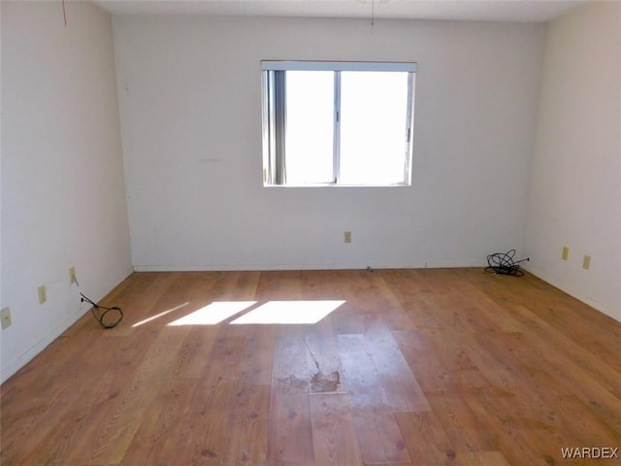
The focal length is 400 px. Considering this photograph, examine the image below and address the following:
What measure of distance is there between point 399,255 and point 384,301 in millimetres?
958

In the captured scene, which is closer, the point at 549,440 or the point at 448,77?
the point at 549,440

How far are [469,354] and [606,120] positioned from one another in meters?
2.14

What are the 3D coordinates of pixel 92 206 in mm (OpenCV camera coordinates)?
(-1745, -214, 3223)

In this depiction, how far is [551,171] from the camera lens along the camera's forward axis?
12.3 feet

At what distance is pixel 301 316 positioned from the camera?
3023 mm

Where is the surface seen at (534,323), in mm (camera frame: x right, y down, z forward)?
(1614, 655, 2902)

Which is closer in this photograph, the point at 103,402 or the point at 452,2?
the point at 103,402

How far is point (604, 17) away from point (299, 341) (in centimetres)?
332

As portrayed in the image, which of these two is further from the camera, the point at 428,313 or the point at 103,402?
the point at 428,313

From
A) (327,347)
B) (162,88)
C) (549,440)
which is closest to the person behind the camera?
(549,440)

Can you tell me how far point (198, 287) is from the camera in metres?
3.62

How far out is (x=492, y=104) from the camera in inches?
154

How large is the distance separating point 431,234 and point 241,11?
2.74 m

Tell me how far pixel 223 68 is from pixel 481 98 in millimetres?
2473

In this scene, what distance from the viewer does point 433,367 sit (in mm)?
2334

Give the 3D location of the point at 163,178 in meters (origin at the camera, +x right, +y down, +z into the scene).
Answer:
(-1.42, -0.53, 3.88)

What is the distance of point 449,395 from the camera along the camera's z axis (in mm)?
2070

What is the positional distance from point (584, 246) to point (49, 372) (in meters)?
3.94

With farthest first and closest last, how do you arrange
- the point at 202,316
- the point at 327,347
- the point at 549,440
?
the point at 202,316 > the point at 327,347 > the point at 549,440

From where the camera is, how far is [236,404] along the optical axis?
6.58ft

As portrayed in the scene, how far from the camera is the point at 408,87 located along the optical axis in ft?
12.9

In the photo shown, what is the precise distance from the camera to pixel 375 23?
146 inches
